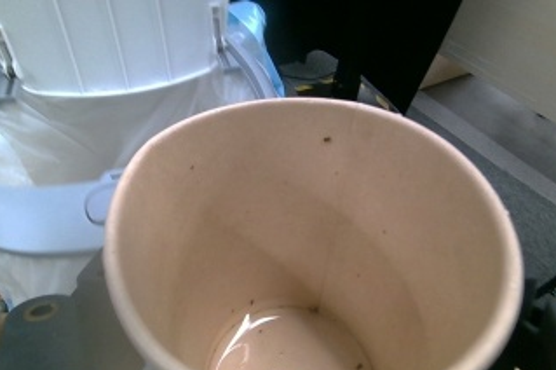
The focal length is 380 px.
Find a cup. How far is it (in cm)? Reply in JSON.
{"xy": [312, 257], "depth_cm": 15.5}
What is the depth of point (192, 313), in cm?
13.1
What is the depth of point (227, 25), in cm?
28.8
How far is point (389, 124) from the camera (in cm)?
9.4
